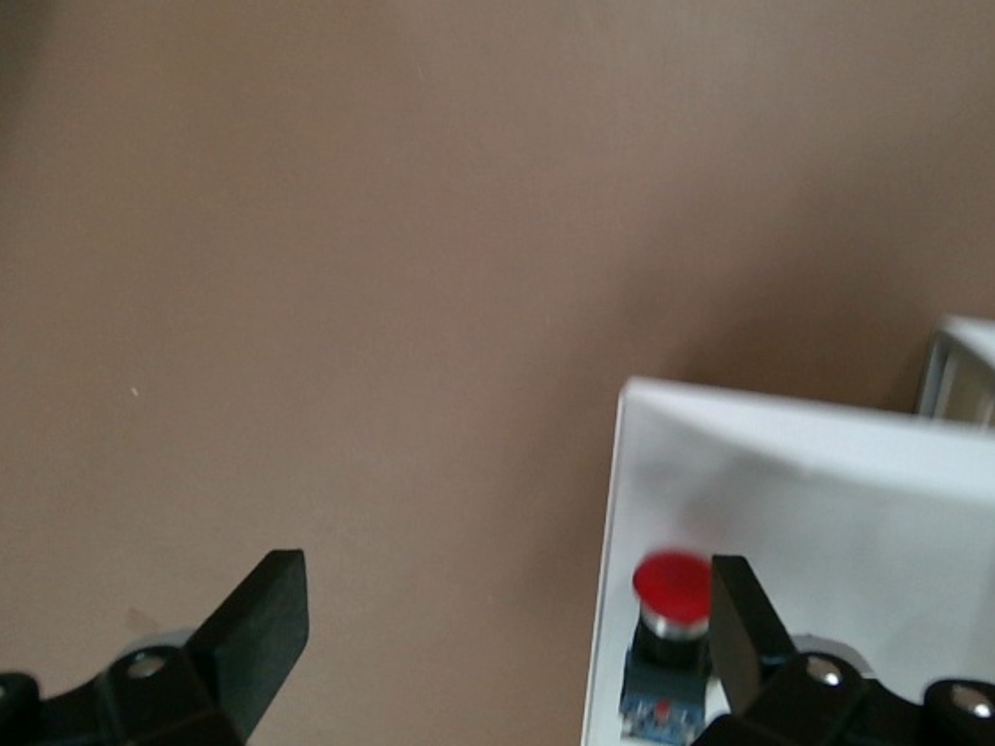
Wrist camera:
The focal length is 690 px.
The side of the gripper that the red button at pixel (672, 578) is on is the right.
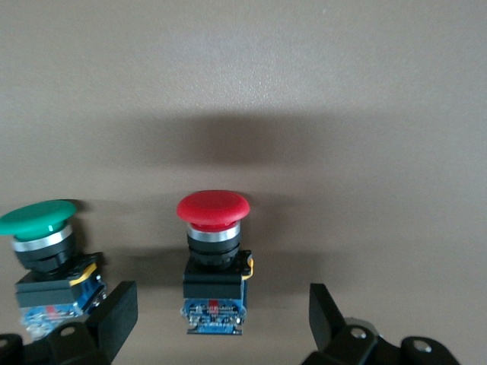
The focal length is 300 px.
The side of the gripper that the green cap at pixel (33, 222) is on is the left.
